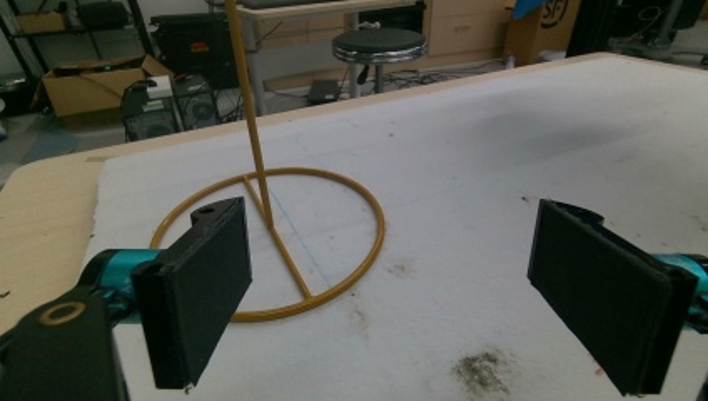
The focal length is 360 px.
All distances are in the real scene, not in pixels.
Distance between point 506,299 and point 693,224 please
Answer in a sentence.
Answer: The real-world distance between point 506,299 and point 693,224 is approximately 6.5 inches.
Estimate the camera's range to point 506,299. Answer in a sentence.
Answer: The distance from the camera to point 506,299 comes out to 8.1 inches.
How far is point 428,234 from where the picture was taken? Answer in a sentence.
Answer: The depth of point 428,234 is 10.1 inches.
